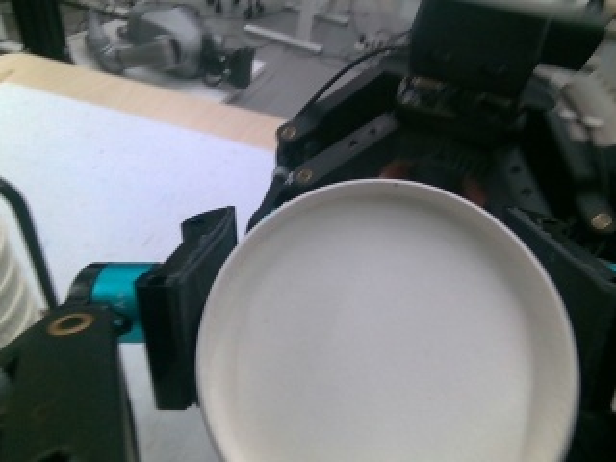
Q1. Check whether the distance from the camera to the white cup near (385, 376) exceeds 100 millimetres.
A1. nope

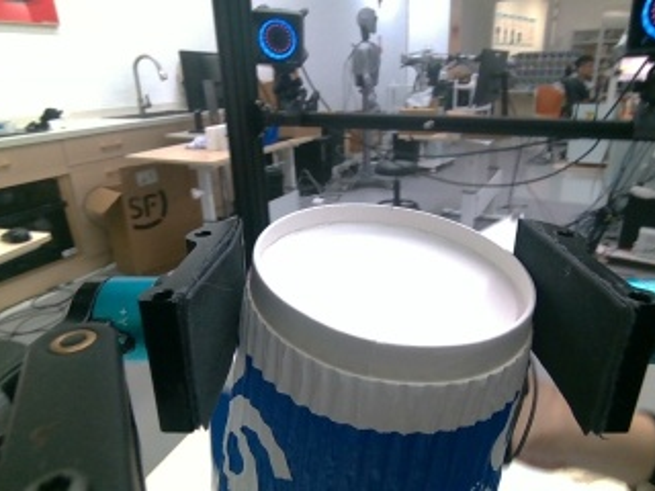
Q2. Check whether the distance from the camera to the surface at (150, 226) exceeds 1000 millimetres.
A2. yep

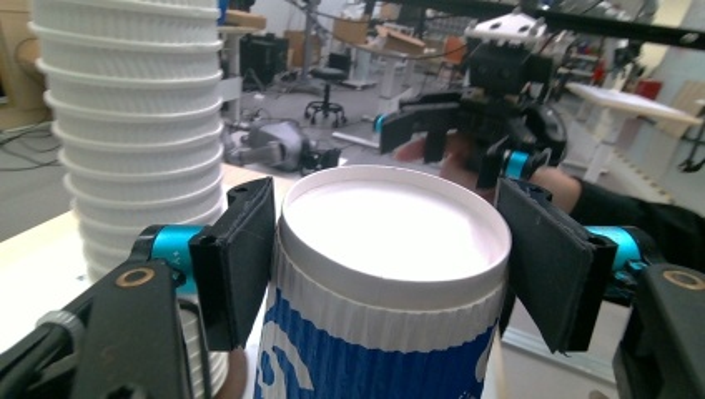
Q3. Check whether the distance from the camera to the cup near (374, 349) exceeds 30 millimetres.
A3. yep

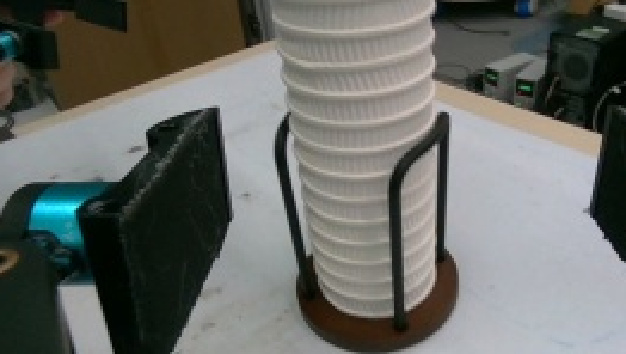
Q4. Check whether the distance from the camera to the surface at (467, 178) exceeds 300 millimetres.
A4. yep

